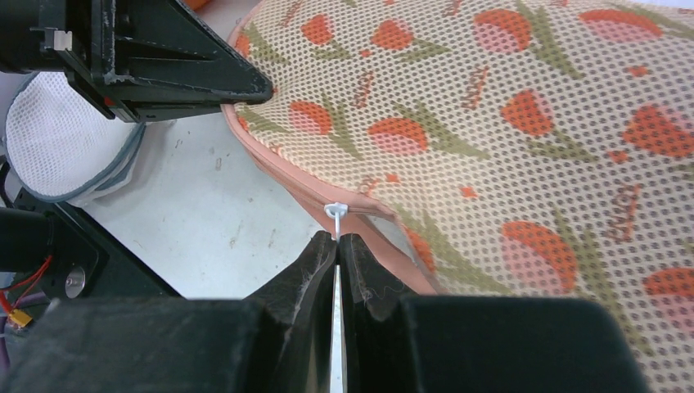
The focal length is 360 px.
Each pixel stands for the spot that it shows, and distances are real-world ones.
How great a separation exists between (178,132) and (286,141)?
0.688ft

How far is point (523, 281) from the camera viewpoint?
0.443ft

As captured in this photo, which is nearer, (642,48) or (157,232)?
(642,48)

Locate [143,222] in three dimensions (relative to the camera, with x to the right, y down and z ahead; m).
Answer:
(-0.187, 0.024, 0.329)

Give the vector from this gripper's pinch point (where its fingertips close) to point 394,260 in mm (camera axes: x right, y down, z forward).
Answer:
(28, 14, 30)

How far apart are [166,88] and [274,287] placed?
14.7 centimetres

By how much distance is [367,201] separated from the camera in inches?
5.79

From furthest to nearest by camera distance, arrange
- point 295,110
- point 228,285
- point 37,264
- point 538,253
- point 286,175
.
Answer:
point 37,264
point 228,285
point 295,110
point 286,175
point 538,253

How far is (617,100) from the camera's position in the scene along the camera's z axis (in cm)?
14.8

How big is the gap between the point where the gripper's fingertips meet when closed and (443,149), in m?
0.061

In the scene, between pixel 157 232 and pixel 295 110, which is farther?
pixel 157 232

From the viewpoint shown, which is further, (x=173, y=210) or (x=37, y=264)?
(x=37, y=264)

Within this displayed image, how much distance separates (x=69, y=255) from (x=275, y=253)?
0.806ft

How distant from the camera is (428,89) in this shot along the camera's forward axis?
170 millimetres

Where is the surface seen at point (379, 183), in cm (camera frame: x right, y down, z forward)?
(1.5, -0.5, 15.1)

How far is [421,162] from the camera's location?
15.5 centimetres

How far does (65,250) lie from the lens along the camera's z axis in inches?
14.00

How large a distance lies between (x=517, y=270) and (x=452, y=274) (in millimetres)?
25

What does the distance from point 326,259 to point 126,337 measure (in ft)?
0.268

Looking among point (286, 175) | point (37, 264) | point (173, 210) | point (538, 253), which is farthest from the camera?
point (37, 264)

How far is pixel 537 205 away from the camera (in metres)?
0.144

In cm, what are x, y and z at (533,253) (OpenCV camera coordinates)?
(7.3, 2.2, 13.7)

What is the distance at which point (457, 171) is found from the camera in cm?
15.0

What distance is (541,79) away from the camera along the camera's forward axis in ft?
0.511

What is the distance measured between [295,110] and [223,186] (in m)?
0.134

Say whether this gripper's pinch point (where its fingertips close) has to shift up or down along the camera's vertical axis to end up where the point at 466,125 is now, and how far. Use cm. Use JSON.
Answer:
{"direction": "up", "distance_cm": 5.0}

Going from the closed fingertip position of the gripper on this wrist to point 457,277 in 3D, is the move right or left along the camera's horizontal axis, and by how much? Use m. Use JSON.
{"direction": "right", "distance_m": 0.047}
